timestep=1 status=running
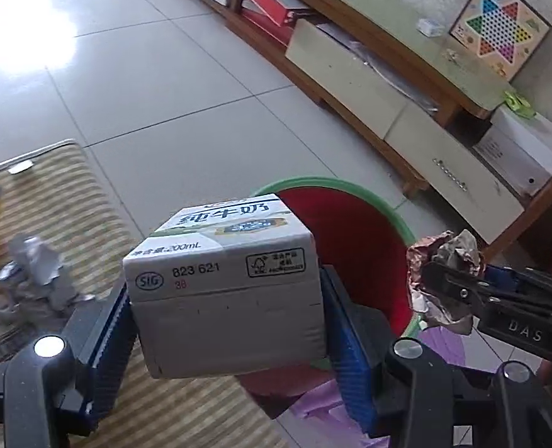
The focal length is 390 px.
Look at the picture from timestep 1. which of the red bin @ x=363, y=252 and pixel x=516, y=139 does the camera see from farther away pixel x=516, y=139
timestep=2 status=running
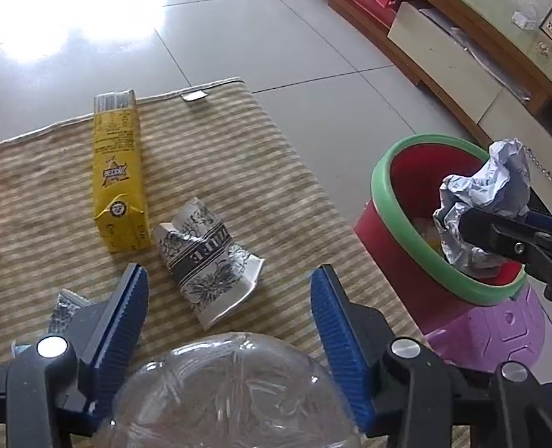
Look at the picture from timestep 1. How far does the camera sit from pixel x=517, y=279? 9.6 in
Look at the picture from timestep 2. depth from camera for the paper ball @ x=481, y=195 7.2 in
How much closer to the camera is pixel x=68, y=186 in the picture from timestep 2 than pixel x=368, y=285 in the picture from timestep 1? 8.6 in
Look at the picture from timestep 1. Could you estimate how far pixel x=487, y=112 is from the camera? 36.0 in
